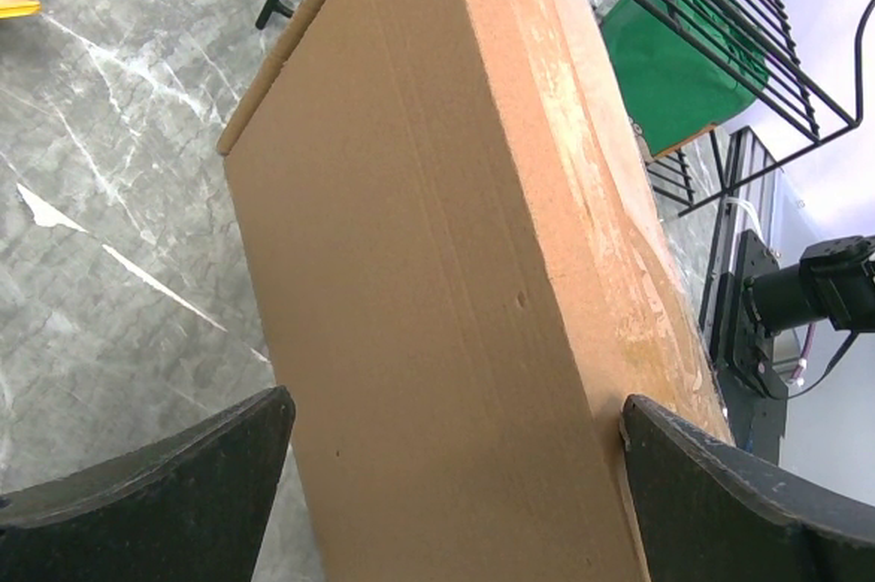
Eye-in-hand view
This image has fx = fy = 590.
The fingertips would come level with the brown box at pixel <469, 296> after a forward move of 3.7 centimeters.
